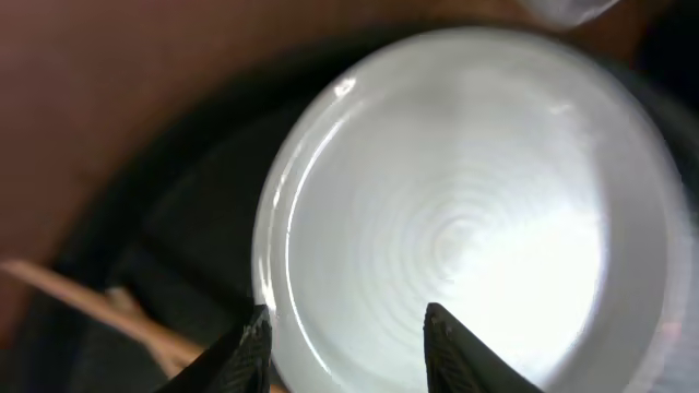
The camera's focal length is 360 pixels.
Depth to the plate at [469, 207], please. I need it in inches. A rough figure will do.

7 inches

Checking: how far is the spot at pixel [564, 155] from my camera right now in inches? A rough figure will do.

7 inches

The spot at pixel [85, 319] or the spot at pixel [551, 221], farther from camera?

the spot at pixel [551, 221]

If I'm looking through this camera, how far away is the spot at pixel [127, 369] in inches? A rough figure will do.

6 inches

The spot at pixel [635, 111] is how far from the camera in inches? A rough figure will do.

7 inches

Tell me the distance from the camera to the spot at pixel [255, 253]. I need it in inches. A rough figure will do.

7 inches

